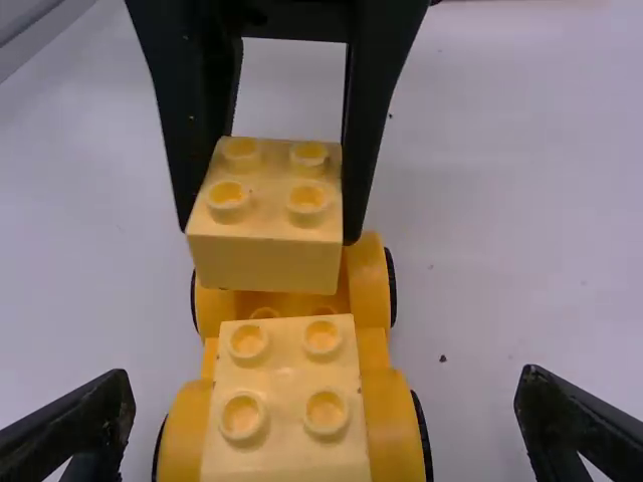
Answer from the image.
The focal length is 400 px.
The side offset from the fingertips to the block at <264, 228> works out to 0.5 in left.
